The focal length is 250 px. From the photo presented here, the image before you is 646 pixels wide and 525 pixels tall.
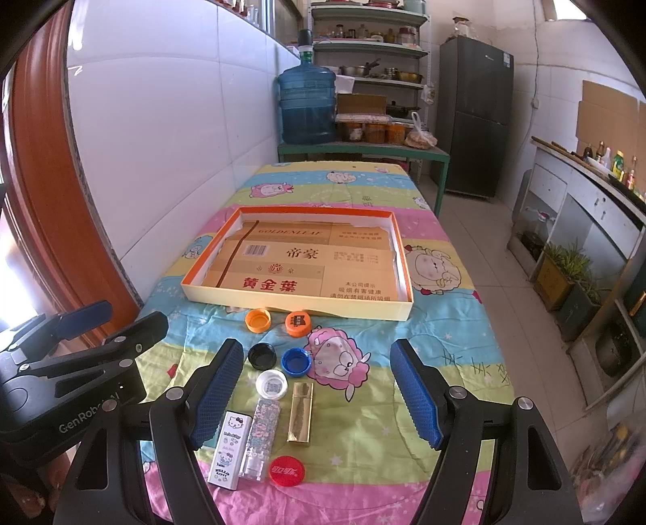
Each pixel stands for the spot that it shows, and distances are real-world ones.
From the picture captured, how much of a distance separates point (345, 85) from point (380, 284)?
4.478 feet

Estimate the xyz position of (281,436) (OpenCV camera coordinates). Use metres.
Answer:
(-0.034, 0.147, 0.194)

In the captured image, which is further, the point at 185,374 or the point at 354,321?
the point at 354,321

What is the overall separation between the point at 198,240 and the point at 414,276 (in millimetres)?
394

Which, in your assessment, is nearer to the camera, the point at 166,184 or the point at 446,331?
the point at 446,331

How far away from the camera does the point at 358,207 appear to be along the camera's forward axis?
52.7cm

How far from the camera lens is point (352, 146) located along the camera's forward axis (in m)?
1.008

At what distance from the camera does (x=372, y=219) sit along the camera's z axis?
44.9 centimetres

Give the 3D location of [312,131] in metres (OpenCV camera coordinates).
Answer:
(-0.029, -0.672, 1.017)

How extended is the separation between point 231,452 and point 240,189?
64.9cm

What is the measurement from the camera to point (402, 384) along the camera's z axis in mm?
99

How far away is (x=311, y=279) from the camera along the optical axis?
35.0 cm

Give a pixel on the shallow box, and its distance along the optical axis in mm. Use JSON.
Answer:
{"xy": [297, 301], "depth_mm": 290}

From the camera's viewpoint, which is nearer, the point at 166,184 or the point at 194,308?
the point at 194,308

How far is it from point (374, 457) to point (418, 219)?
449 mm

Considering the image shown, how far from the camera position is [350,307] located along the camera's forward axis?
0.935ft

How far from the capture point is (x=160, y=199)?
0.357 m

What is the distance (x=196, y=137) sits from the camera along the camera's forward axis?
16.94 inches
